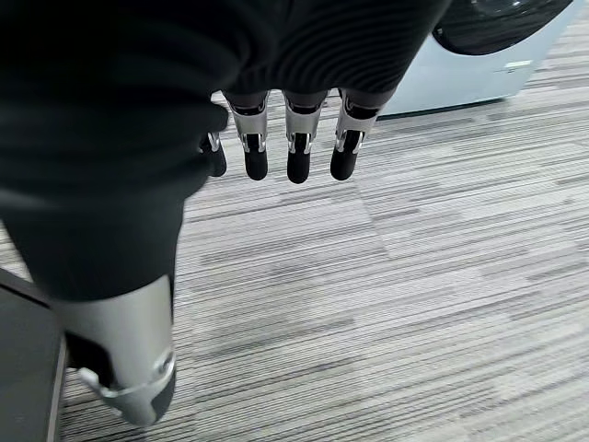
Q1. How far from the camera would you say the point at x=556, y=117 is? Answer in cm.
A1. ~95 cm

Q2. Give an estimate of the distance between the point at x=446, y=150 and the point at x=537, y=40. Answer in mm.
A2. ~372 mm

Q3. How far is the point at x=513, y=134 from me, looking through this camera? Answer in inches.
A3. ~35 in

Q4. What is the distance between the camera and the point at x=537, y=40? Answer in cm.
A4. ~79 cm

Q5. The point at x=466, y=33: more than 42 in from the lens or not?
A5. No

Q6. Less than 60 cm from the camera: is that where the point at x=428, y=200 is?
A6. No

